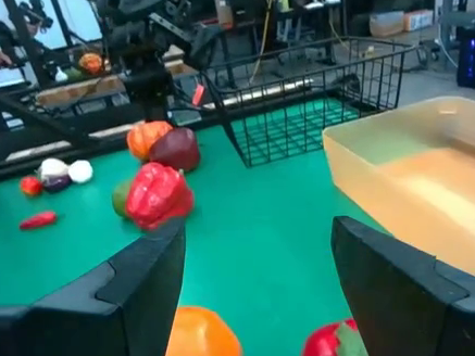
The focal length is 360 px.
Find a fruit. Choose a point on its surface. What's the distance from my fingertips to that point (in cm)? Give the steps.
Where the fingertips would meet: at (268, 234), depth ≈ 10.9 cm
Fruit: at (147, 132), depth ≈ 57.6 cm
Ahead = object depth - fingertip depth = 57.6 - 10.9 = 46.7 cm
Right of the fingertips ≈ -15.1 cm
Down from the fingertips ≈ -8.6 cm
Distance = √(ahead² + right² + down²) = √(46.7² + (-15.1)² + (-8.6)²) = 49.8 cm
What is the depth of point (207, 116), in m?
0.728
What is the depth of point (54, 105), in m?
1.645
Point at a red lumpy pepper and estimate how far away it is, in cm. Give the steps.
Pixel: (160, 196)
Opposite edges: (126, 205), (186, 181)
Apparent size = √((186 - 126)² + (205 - 181)²) = 65 px
True size ≈ 7.3 cm
Distance = focal length · true size / apparent size = 360 · 7.3 / 65 = 40.4 cm
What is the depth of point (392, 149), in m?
0.447
